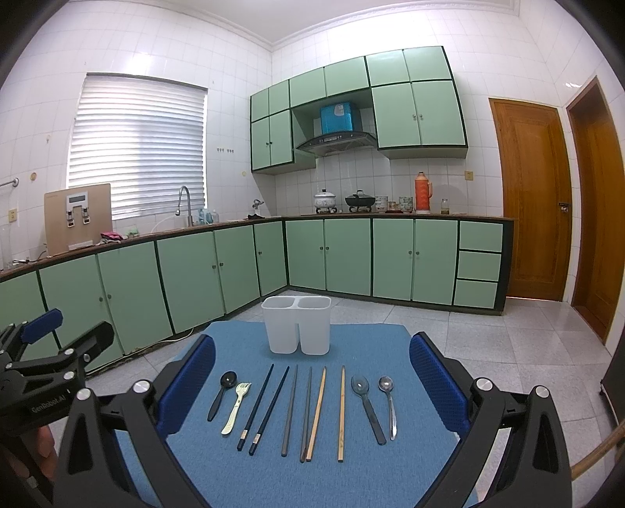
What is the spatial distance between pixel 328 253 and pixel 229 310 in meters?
1.051

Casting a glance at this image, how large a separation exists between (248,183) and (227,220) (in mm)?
560

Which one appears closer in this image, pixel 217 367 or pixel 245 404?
pixel 245 404

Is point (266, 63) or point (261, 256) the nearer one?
point (261, 256)

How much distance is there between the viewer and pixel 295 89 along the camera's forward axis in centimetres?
210.6

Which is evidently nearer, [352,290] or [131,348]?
[131,348]

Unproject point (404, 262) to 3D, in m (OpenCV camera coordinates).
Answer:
(0.759, -0.028, 1.901)

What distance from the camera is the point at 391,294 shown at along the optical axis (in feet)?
6.635

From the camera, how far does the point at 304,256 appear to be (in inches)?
95.62

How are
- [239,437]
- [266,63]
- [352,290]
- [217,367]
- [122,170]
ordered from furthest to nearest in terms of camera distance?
[266,63] → [352,290] → [122,170] → [217,367] → [239,437]

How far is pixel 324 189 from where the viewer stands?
251.8cm

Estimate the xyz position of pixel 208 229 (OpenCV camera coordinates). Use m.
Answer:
(-0.794, -0.280, 1.679)

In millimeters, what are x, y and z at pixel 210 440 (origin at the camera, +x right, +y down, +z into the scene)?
(-163, 276, 280)

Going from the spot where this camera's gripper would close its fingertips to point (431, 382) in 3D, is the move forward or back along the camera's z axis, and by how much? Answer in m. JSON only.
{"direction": "back", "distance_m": 0.039}

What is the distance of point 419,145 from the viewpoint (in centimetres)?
167.1

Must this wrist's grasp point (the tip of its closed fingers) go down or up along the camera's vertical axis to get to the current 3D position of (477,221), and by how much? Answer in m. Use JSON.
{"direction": "up", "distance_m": 0.378}

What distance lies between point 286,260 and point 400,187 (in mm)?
1437

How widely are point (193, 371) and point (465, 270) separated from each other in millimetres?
1990

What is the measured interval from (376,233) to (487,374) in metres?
1.404

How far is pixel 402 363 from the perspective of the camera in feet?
1.548

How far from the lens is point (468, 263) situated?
1606 mm

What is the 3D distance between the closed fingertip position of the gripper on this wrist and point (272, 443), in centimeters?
28.9

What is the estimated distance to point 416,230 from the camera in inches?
70.12

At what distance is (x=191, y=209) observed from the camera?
81.49 inches

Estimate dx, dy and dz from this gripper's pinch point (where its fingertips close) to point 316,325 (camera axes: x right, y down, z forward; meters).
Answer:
(0.006, 0.092, 0.383)

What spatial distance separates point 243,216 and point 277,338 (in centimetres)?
237.5

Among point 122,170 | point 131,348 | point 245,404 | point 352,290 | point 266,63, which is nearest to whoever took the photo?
point 245,404
